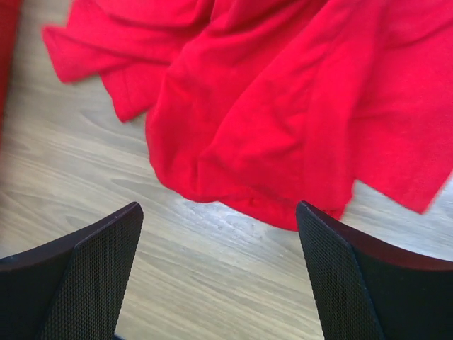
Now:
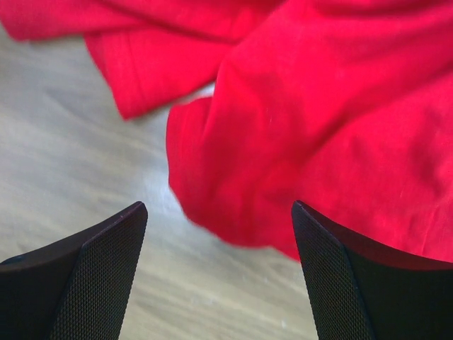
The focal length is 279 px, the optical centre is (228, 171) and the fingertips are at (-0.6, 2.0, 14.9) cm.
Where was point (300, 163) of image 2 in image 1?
[215, 131]
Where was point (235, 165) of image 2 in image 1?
[183, 140]
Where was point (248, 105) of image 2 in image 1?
[185, 99]
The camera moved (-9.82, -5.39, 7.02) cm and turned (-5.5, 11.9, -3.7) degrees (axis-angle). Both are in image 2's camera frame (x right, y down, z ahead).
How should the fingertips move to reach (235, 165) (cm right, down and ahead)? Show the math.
Match in image 1: (183, 140)
Lens distortion: small
With the camera's turn undone = (183, 140) rotated by (5.5, -11.9, 3.7) degrees = (122, 105)
Parallax in x = 122 - 235 = -113 px
Pixels from centre = 122 - 228 = -106 px
Depth = (focal length * move right - pixels from centre * move ahead) / parallax = (279 * (-9.82) - (-106) * 7.02) / (-113) = (-2739.78 - (-744.12)) / (-113) = -1995.66 / (-113) = 17.7 cm
Right of the camera = (x - centre x) * depth / focal length = (235 - 228) * 17.7 / 279 = 0.4 cm
Down from the camera = (y - centre y) * depth / focal length = (165 - 171) * 17.7 / 279 = -0.4 cm
From the fingertips = (right, down, depth) - fingertips = (0.4, -0.4, 17.7) - (-0.6, 2.0, 14.9) = (1.0, -2.4, 2.8) cm
Between the fingers? no
